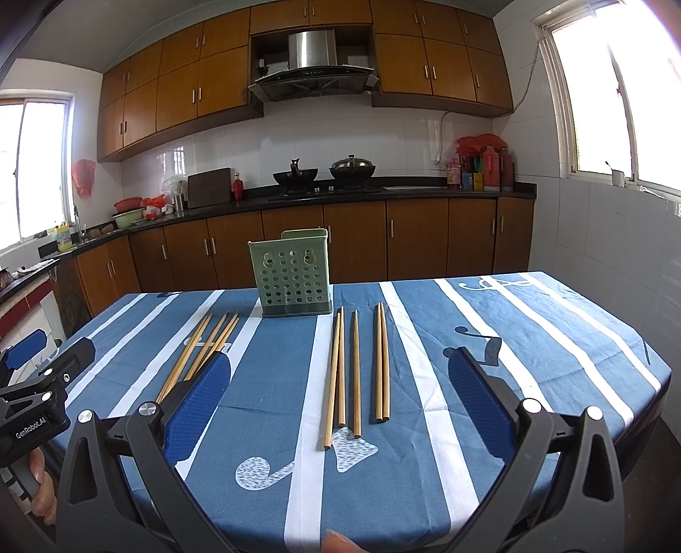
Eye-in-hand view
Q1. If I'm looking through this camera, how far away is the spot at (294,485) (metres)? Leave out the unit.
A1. 0.18

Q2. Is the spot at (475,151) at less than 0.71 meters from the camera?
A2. No.

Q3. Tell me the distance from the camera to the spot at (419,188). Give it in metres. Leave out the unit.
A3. 1.91

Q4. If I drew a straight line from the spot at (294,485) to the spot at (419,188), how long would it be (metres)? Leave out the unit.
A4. 2.04

